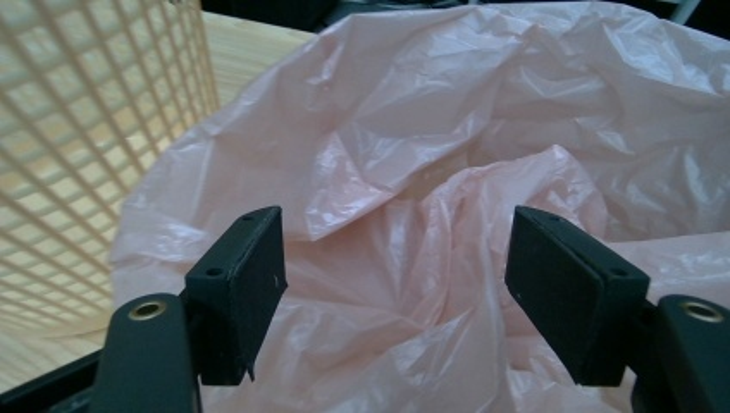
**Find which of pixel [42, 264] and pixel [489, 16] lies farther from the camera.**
pixel [489, 16]

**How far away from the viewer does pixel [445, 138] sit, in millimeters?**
218

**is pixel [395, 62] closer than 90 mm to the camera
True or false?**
False.

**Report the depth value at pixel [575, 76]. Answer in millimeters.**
214

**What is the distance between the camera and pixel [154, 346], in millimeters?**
56

